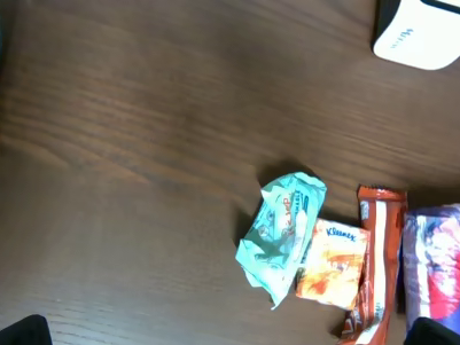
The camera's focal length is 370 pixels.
Checking: how far is the teal packet near column 272, row 247 from my camera right now? In cm, please.

Roughly 31.4 cm.

How wide is the teal packet near column 272, row 247 from the gripper's point of view? In cm, please.

Roughly 4.9 cm.

How much length does the teal packet near column 272, row 247 have? In cm, please.

Roughly 10.6 cm.

How far does the camera sit from the orange packet near column 381, row 201? In cm, please.

Roughly 35.9 cm.

What's the camera's distance to the white barcode scanner? In cm, please.

Roughly 34.4 cm.

